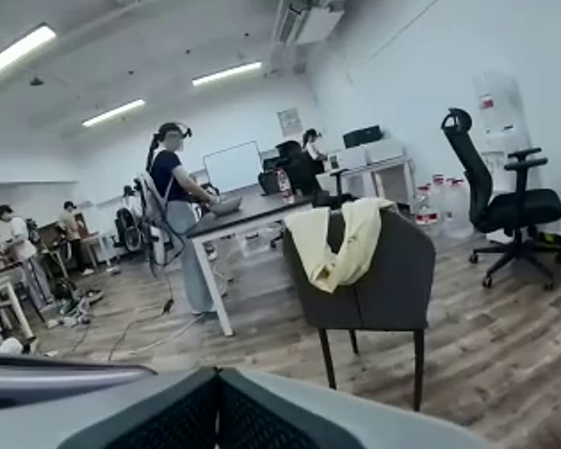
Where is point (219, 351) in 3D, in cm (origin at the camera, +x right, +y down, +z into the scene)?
(-34.7, 77.8, 150.7)

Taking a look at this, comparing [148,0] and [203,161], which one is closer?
[148,0]

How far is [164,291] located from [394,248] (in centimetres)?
274.5

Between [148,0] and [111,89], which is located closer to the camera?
[148,0]

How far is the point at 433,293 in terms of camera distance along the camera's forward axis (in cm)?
162.6

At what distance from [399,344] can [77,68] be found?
5043 mm

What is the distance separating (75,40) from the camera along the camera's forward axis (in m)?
2.45

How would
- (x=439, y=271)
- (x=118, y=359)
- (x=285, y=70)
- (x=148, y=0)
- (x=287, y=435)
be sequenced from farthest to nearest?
(x=285, y=70) → (x=148, y=0) → (x=439, y=271) → (x=118, y=359) → (x=287, y=435)

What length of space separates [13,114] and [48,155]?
1088 mm

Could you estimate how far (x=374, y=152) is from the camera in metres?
3.32

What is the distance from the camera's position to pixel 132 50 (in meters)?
3.32

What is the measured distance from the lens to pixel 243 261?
10.737 ft

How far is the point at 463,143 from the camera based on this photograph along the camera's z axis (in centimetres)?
159.3

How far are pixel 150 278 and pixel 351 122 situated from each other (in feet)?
13.33

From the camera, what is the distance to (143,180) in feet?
6.21

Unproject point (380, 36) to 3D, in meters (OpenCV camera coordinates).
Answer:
(1.309, -2.294, 2.993)

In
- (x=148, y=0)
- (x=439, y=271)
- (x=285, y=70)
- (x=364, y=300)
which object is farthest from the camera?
(x=285, y=70)

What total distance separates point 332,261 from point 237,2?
4090 millimetres

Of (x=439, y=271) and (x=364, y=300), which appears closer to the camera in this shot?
(x=364, y=300)

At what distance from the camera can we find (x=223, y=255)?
3726 millimetres

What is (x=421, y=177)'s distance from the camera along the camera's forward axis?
3205 millimetres

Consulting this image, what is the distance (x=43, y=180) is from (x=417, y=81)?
5.98 m

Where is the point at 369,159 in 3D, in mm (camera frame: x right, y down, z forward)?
(1103, -793, 3308)
